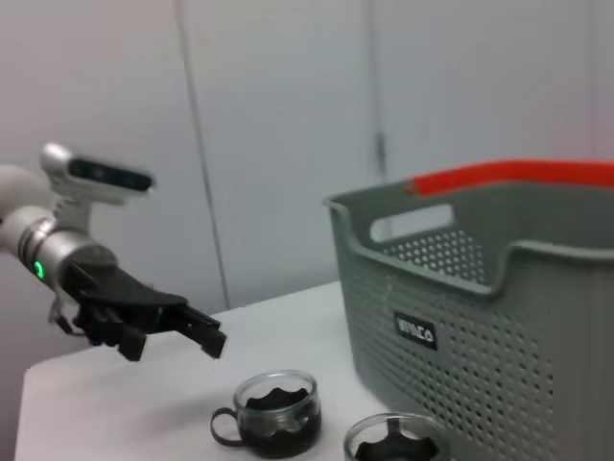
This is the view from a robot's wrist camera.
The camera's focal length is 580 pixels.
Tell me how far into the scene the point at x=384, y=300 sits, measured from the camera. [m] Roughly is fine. 0.51 m
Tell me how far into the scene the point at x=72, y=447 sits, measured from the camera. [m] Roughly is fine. 0.58 m
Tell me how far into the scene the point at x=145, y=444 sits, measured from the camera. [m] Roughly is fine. 0.57 m
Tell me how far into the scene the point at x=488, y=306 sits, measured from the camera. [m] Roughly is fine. 0.39 m
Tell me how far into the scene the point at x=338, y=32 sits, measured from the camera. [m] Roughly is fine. 0.95 m
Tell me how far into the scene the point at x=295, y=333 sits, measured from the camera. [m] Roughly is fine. 0.78 m
